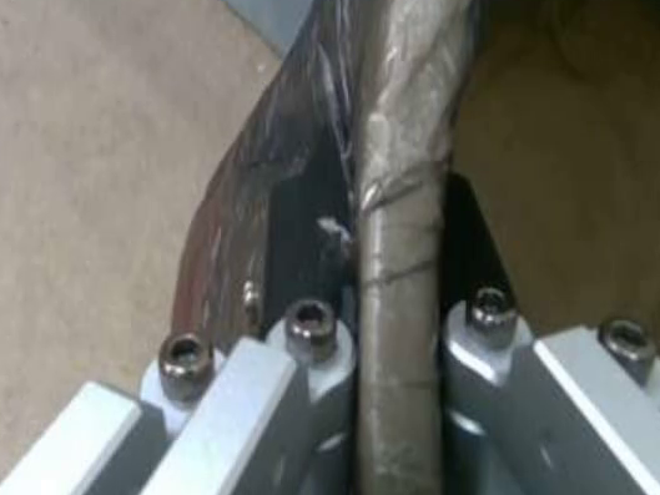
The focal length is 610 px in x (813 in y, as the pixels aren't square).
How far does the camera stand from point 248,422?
0.246 ft

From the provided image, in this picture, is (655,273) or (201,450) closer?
(201,450)

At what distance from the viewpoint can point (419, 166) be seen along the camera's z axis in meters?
0.09

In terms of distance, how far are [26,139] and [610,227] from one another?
47.5 centimetres

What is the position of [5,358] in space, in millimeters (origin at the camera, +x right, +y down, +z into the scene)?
(-230, 59, 420)

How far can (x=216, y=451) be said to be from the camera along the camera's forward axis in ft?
0.23

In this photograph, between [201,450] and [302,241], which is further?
[302,241]

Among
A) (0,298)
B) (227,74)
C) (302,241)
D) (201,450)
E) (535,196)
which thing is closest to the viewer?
(201,450)

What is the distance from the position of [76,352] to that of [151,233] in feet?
0.29

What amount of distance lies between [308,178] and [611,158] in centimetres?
11.7

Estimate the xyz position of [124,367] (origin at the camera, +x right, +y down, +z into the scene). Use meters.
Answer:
(-0.145, 0.063, 0.426)

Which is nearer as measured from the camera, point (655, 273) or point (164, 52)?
point (655, 273)

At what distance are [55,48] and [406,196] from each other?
56.3 cm

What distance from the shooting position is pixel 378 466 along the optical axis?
90 millimetres

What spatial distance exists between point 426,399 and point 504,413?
12 mm

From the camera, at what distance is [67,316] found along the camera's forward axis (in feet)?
1.45

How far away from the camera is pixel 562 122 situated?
7.64 inches

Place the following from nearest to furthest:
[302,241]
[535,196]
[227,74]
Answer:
[302,241]
[535,196]
[227,74]

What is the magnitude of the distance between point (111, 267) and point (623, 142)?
0.37 meters

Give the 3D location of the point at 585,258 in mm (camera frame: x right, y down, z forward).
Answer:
(81, 2, 202)

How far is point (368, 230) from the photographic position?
93 mm

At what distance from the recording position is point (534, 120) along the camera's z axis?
19.4cm

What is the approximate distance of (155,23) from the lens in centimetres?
58.7
